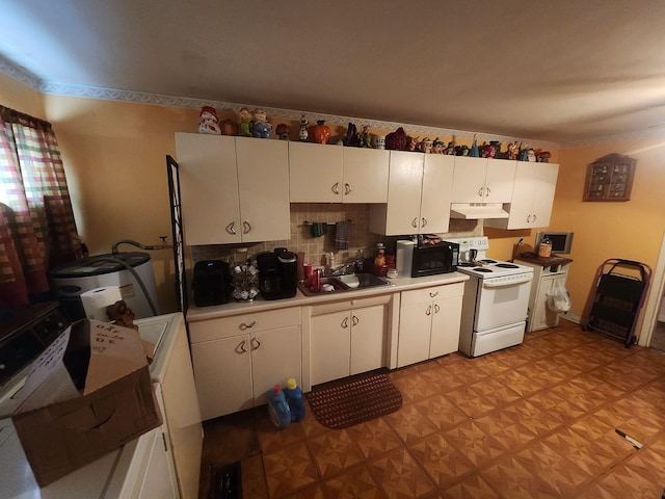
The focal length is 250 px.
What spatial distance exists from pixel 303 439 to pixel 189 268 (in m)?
1.54

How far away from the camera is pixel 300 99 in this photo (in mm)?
1919

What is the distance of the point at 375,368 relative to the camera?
2.35m

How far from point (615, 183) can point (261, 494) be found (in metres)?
4.48

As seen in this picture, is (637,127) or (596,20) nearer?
(596,20)

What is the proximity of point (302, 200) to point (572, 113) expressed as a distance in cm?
248

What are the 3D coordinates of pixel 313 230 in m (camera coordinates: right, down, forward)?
(-0.18, -0.18, 2.34)

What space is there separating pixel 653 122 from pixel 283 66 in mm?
3573

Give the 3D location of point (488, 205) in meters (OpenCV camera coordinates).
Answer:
(1.70, -0.48, 2.78)

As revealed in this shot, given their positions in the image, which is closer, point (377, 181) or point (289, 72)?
point (289, 72)

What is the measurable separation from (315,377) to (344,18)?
7.57ft

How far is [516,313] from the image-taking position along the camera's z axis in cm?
272

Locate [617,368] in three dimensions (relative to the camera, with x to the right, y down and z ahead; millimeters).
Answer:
(2788, 1163, 2490)

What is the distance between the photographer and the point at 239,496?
1.38 metres

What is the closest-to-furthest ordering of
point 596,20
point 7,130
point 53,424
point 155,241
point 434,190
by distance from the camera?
point 53,424
point 596,20
point 7,130
point 155,241
point 434,190

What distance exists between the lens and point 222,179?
1.74 meters

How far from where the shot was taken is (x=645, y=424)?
1.86 metres

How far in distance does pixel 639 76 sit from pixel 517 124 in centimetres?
103

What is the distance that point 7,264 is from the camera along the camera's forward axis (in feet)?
3.95

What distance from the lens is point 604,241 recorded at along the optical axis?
3.09 metres

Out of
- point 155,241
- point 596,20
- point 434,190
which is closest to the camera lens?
point 596,20

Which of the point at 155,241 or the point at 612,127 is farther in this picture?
the point at 612,127

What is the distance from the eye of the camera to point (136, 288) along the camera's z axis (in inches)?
62.2
